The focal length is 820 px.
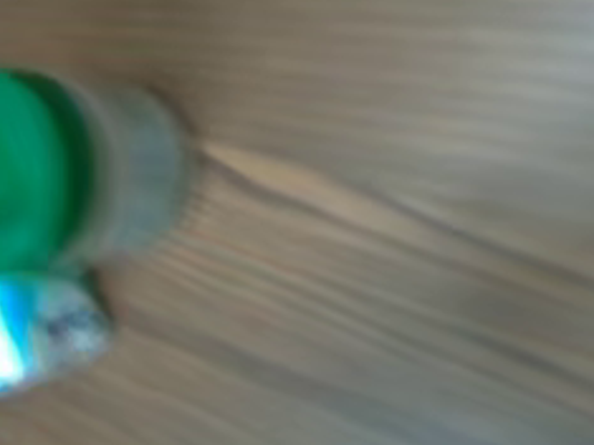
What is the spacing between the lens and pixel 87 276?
33.2cm

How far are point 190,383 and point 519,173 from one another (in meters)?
0.148

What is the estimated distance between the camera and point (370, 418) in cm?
29.3

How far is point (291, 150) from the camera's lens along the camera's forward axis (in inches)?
11.69

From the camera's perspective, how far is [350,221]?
29.0cm

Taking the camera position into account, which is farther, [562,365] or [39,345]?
[39,345]

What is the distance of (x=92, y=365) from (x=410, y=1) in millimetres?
192

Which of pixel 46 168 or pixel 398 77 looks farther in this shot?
pixel 398 77

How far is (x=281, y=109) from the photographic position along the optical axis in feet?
0.975

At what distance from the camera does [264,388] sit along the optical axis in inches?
12.14

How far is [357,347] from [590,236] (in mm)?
88

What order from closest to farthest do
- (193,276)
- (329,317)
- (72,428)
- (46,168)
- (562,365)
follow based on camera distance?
1. (46,168)
2. (562,365)
3. (329,317)
4. (193,276)
5. (72,428)

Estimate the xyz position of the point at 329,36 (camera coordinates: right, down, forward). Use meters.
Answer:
(0.012, -0.066, 0.288)

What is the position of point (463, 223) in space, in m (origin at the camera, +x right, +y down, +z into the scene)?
(0.055, 0.000, 0.275)

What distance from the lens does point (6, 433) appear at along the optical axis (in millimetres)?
359

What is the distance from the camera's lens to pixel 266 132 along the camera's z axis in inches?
11.81

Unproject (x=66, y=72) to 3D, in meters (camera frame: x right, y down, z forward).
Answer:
(-0.094, -0.062, 0.332)

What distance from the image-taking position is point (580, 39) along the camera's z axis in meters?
0.256

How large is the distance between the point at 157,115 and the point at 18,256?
3.33 inches

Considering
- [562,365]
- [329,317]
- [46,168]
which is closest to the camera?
[46,168]

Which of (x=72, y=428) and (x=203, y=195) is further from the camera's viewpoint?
(x=72, y=428)

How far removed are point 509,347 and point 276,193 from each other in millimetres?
97

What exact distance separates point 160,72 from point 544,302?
0.164 meters
